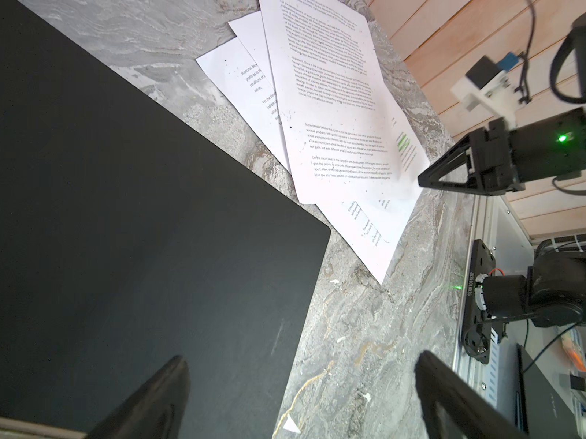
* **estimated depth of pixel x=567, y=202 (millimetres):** 540
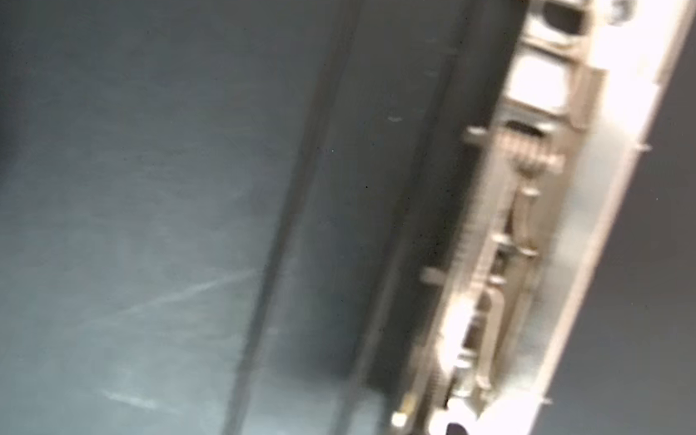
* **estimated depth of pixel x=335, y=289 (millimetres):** 107
